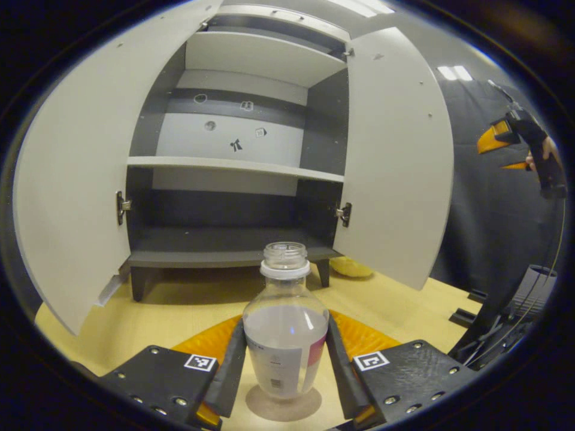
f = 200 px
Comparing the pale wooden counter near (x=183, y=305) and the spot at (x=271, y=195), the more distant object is the spot at (x=271, y=195).
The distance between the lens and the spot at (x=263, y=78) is 55.9 cm.
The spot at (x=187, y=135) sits 51.5 cm from the camera.
